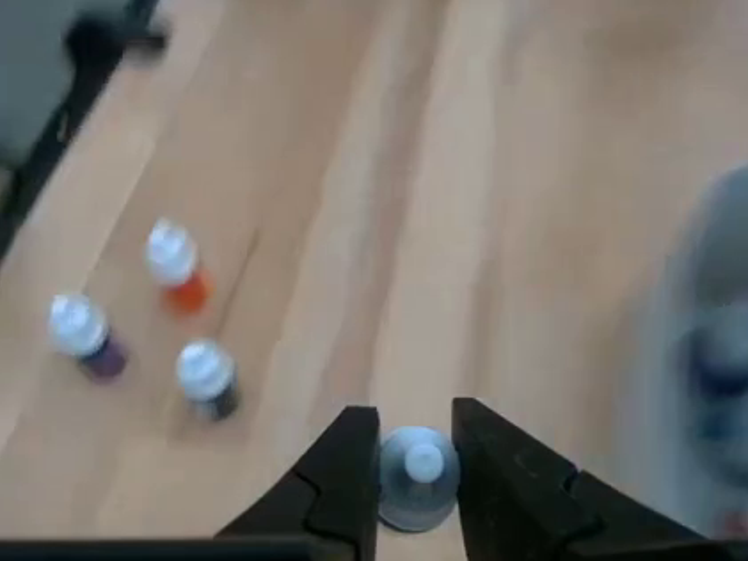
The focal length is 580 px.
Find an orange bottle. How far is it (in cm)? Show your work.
Pixel: (171, 251)
Opposite edges: (154, 275), (197, 259)
Apparent size = √((197 − 154)² + (275 − 259)²) = 46 px
True size ≈ 1.9 cm
Depth = focal length × true size ÷ apparent size = 580 × 1.9 ÷ 46 = 24.0 cm
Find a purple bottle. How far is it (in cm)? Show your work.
Pixel: (84, 339)
Opposite edges: (68, 354), (103, 319)
Apparent size = √((103 − 68)² + (354 − 319)²) = 49 px
True size ≈ 1.9 cm
Depth = focal length × true size ÷ apparent size = 580 × 1.9 ÷ 49 = 22.5 cm
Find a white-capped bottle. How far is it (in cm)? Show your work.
Pixel: (206, 370)
Opposite edges: (187, 396), (231, 361)
Apparent size = √((231 − 187)² + (396 − 361)²) = 56 px
True size ≈ 2.1 cm
Depth = focal length × true size ÷ apparent size = 580 × 2.1 ÷ 56 = 21.8 cm
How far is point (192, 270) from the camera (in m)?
0.25
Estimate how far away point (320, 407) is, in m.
0.25
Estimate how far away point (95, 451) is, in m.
0.23
